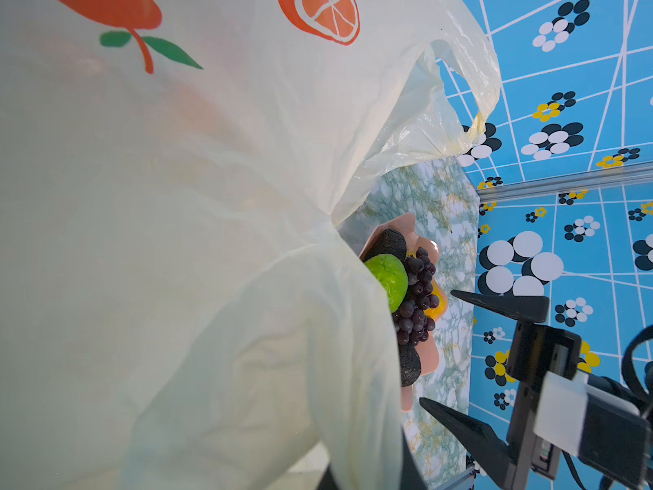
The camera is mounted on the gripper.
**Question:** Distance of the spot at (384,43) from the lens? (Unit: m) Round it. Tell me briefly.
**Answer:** Along the camera's viewing axis, the spot at (384,43) is 0.15 m out.

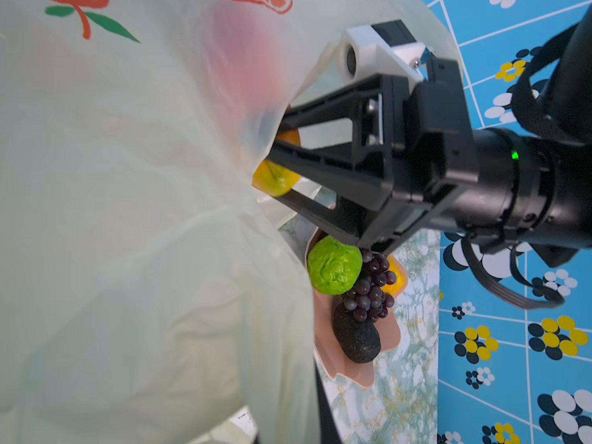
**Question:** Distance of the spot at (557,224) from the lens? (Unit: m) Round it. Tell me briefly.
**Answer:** Along the camera's viewing axis, the spot at (557,224) is 0.14 m out.

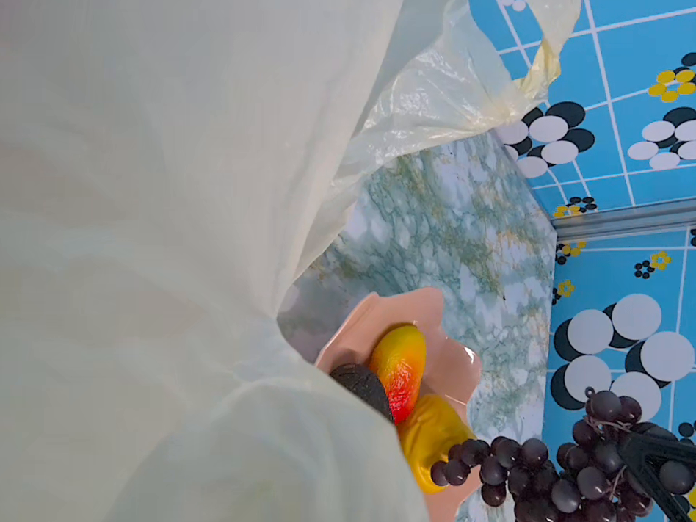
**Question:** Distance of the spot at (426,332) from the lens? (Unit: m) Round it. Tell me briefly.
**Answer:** Along the camera's viewing axis, the spot at (426,332) is 0.44 m out.

